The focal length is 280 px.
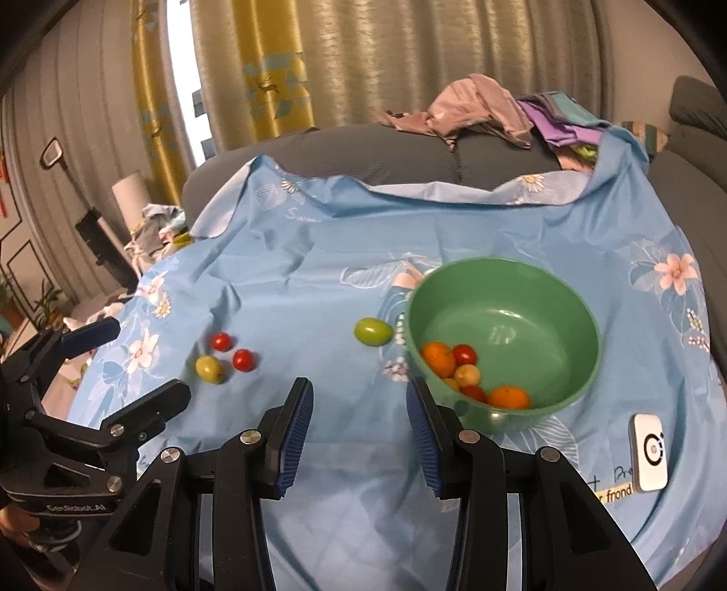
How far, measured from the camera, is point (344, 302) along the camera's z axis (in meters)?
0.397

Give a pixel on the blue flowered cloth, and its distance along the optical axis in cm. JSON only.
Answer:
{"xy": [317, 282], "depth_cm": 41.1}

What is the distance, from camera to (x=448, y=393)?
19.4cm

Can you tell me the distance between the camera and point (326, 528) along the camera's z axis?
0.184 metres

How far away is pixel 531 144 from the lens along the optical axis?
0.503 metres

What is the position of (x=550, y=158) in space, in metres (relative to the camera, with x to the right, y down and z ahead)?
(0.470, -0.380, 0.501)

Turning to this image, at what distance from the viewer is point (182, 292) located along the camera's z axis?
44.6 centimetres

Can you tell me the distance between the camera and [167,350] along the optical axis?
0.365 meters

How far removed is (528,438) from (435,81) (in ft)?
3.712

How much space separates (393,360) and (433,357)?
1.64 inches

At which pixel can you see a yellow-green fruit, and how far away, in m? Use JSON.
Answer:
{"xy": [209, 367], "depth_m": 0.304}

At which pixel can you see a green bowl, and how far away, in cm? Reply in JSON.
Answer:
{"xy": [536, 291], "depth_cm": 29.0}

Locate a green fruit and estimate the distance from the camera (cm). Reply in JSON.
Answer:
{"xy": [373, 331], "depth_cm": 32.3}

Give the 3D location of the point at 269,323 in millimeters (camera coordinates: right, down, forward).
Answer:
(-134, 17, 391)

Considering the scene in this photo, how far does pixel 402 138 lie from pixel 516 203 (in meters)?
0.305

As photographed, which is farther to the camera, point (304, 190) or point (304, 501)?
point (304, 190)

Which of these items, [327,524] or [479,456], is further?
[327,524]

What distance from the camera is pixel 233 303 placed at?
41.7 cm

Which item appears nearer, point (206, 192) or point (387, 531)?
point (387, 531)

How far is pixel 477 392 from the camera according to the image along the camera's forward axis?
24.5 centimetres

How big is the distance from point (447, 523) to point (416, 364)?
142 millimetres
